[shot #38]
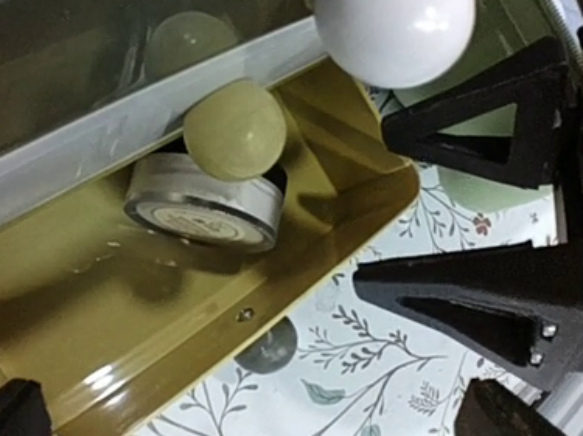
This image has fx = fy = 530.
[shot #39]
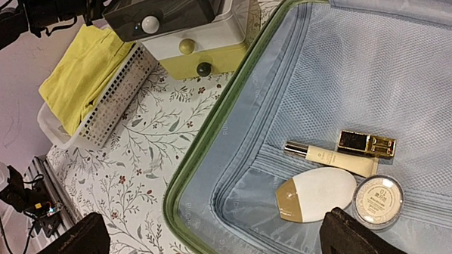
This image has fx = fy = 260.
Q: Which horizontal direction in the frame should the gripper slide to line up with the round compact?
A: right
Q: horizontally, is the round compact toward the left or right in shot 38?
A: left
